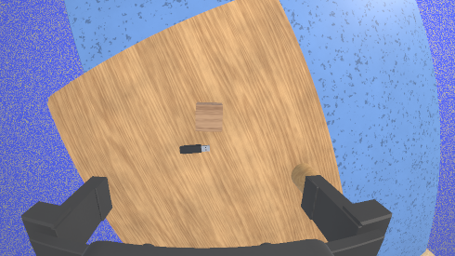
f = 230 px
The plug lies roughly 207 mm from the fingertips.
From the hand's current position, the spot at pixel (297, 56) is to the right.
The side-to-side move that centers the gripper on the block is 4 mm right.
